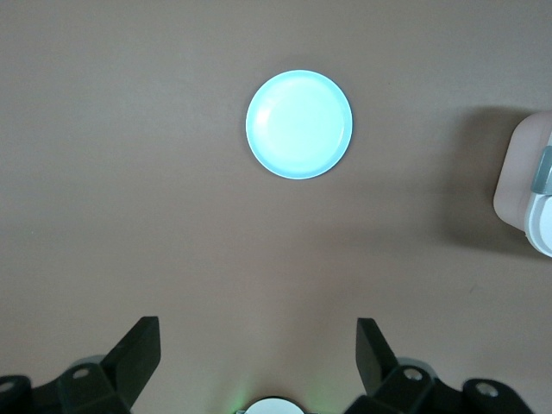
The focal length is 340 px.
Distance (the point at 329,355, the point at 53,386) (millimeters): 658
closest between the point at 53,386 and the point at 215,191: point at 53,386
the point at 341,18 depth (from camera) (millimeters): 559
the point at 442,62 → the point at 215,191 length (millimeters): 458
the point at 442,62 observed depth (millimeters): 565
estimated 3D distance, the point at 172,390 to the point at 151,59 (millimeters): 676
